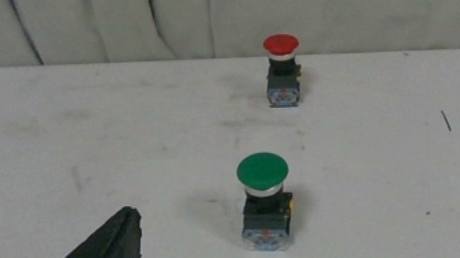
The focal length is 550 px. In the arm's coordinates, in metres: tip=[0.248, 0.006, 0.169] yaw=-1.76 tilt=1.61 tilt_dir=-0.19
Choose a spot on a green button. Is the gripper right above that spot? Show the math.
Green button: pixel (264, 169)
Going straight down, the gripper lands: below the picture
Offset right in the picture: about -0.038 m
Offset up in the picture: about 0.247 m
Picture right, in the arm's axes = (cos(yaw), sin(yaw)) = (cos(-1.76), sin(-1.76)) = (-0.188, -0.982)
Picture up, in the arm's axes = (-sin(yaw), cos(yaw)) = (0.982, -0.188)
Move = offset right * picture right + offset up * picture up = -0.038 * (-0.188, -0.982) + 0.247 * (0.982, -0.188) = (0.250, -0.009) m
New position = tip + move = (0.248, 0.006) + (0.250, -0.009) = (0.498, -0.003) m
Length of the move = sqrt(0.250^2 + (-0.009)^2) = 0.250 m
Lined up (within 0.02 m)? 0.250 >= 0.02, so no
